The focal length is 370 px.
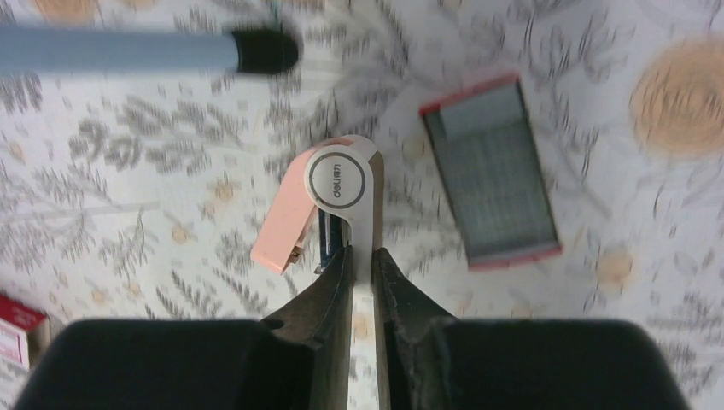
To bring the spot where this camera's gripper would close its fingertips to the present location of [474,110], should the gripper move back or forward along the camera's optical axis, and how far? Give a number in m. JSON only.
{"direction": "back", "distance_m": 0.018}

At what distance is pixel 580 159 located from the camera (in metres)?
0.14

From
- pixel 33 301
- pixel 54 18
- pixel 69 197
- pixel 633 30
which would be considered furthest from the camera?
pixel 33 301

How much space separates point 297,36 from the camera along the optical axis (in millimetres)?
147

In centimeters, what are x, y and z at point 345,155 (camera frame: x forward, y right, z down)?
(12.9, -0.7, -1.9)

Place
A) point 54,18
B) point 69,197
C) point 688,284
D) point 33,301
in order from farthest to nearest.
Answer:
point 33,301
point 69,197
point 54,18
point 688,284

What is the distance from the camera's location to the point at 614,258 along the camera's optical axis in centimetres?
14.7

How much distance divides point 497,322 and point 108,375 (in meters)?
0.03

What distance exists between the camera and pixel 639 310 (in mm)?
151

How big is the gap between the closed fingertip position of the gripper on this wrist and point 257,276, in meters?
0.07

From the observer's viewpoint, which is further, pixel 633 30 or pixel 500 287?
pixel 500 287

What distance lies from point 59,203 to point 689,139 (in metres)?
0.30

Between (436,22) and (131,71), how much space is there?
10.2 cm

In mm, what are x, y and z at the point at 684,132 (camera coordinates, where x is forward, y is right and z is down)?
(126, 110, -26)

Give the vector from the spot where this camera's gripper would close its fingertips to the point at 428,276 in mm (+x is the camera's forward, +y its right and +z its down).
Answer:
(20, 30, 13)

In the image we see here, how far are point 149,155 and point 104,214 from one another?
0.05 metres

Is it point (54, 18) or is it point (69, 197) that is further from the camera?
point (69, 197)

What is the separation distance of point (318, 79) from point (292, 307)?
0.10m

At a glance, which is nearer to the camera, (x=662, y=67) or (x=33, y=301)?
(x=662, y=67)

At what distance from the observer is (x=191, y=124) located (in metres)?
0.17

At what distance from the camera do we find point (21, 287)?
0.25m

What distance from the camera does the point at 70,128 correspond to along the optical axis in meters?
0.19

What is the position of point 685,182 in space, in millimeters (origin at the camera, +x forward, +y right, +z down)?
(131, 115, -10)

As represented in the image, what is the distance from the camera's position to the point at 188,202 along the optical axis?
189mm

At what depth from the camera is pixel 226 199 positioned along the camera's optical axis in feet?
0.60

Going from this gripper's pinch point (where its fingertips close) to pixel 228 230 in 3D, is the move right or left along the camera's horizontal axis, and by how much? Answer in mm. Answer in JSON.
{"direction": "left", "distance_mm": 69}

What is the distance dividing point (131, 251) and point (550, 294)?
0.22 m
